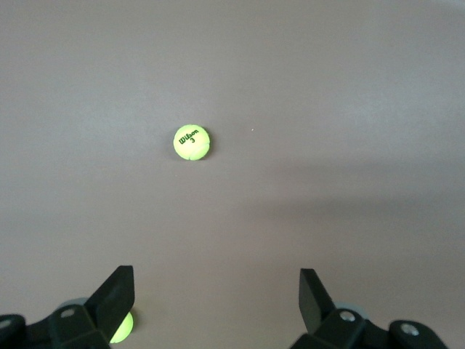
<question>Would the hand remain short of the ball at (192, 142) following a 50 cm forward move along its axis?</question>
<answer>No.</answer>
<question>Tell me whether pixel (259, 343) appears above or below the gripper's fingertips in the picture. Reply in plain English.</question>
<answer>In the picture, pixel (259, 343) is below the gripper's fingertips.</answer>
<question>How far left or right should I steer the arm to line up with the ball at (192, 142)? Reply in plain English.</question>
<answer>Something like 6.7 cm to the left.</answer>
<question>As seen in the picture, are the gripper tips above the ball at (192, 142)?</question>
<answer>No.</answer>
